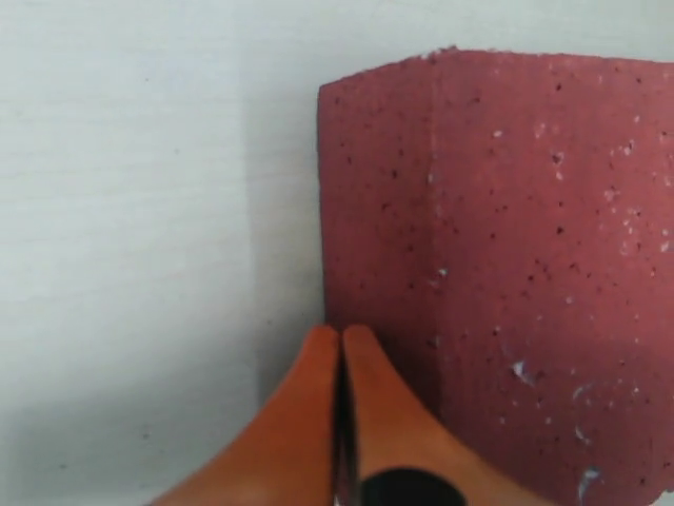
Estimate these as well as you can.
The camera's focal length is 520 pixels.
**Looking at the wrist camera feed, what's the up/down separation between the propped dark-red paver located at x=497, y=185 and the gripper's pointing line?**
4.4 cm up

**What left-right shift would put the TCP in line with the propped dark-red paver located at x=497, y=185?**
3.0 cm right

